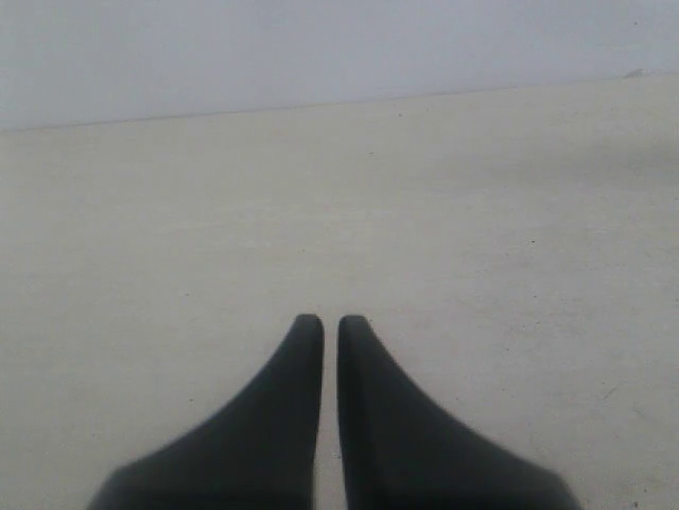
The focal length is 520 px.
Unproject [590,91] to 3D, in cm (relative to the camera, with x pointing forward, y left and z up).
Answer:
(63.8, -30.6, 16.9)

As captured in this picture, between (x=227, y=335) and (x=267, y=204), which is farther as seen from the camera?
(x=267, y=204)

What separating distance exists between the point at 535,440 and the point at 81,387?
27.0cm

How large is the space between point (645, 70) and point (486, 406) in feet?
1.832

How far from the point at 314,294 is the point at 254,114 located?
0.351 m

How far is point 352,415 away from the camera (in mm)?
78

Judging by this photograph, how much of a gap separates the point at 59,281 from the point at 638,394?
41.0 centimetres

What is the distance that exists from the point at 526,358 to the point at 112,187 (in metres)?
0.421

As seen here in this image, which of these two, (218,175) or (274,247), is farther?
(218,175)

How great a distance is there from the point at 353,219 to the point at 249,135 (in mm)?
218

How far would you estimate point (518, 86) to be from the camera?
66.1 centimetres

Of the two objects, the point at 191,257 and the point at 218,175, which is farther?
the point at 218,175

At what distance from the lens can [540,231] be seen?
0.423m

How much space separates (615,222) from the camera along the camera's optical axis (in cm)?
42.5

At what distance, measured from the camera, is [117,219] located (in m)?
0.482

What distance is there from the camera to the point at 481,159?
1.719 feet

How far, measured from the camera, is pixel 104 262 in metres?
0.431

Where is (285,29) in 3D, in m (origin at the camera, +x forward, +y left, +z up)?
(0.601, 0.059, 0.231)

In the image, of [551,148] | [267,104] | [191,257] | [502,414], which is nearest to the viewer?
[502,414]

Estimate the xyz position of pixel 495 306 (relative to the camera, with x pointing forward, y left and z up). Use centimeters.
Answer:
(35.8, -10.8, -5.1)

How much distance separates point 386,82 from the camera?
64.9cm

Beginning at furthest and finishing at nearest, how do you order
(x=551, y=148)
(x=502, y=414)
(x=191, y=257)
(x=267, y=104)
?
(x=267, y=104) → (x=551, y=148) → (x=191, y=257) → (x=502, y=414)

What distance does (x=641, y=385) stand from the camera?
0.300 m
